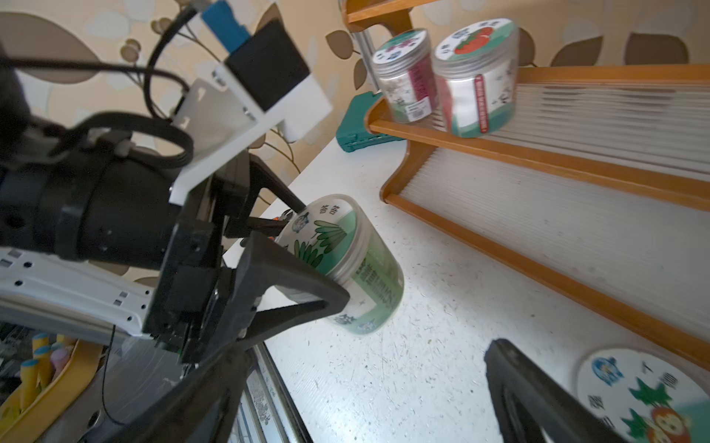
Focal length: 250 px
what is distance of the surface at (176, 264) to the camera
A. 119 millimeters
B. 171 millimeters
A

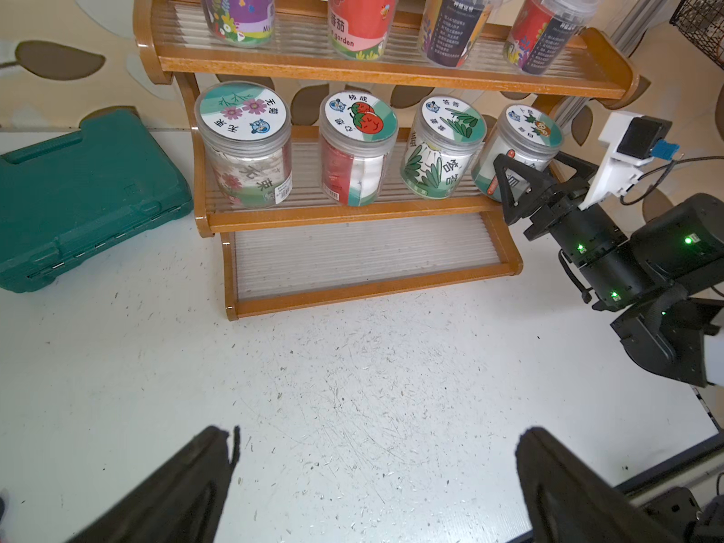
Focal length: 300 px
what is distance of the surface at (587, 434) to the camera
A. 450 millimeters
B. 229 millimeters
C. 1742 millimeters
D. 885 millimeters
A

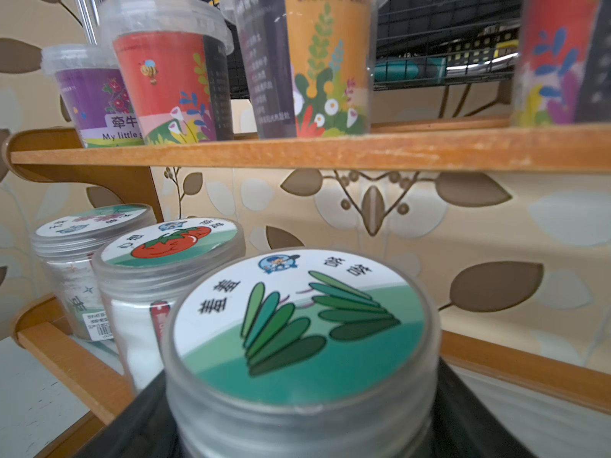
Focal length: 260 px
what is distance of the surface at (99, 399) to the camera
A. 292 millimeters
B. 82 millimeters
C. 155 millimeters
C

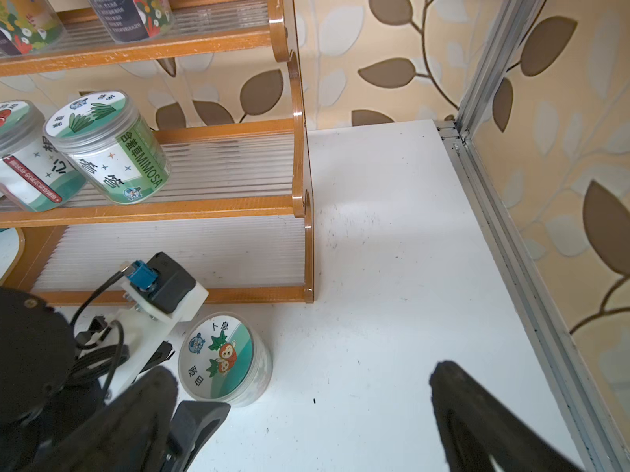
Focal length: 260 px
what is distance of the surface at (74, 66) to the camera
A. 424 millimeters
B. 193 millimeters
B

